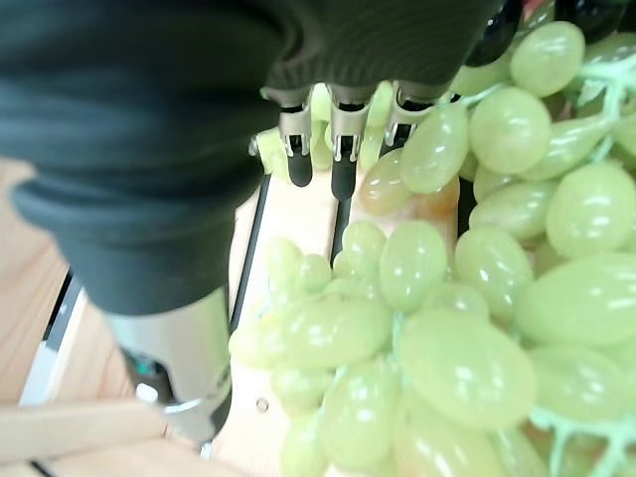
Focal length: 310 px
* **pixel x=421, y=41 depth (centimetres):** 6
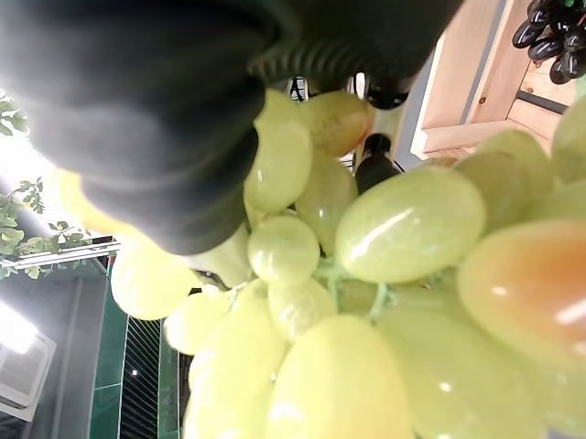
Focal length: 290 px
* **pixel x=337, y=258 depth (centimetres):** 9
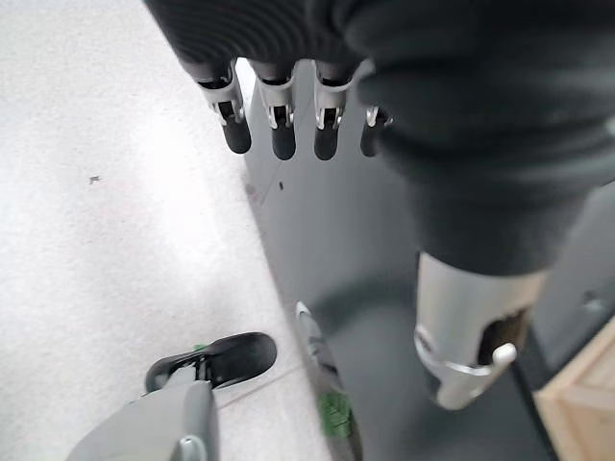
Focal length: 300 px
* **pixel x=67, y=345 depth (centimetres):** 43
